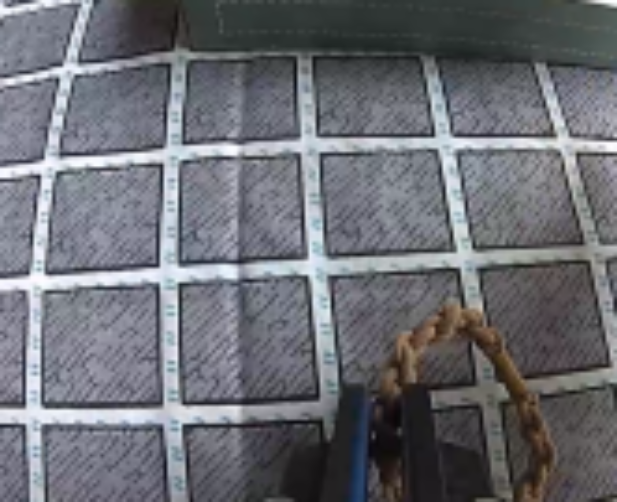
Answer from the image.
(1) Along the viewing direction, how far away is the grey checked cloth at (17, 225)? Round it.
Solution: It's 16 centimeters away.
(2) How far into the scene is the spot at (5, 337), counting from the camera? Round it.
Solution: 15 centimeters.
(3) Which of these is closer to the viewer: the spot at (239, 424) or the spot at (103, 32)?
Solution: Pretty sure it's the spot at (239, 424).
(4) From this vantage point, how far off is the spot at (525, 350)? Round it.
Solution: 15 centimeters, roughly.
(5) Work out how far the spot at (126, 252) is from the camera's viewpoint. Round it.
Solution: It's 16 centimeters away.
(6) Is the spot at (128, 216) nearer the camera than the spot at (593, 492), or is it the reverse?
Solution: The spot at (593, 492) is in front.
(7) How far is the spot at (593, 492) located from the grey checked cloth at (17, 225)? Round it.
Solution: Roughly 19 centimeters.
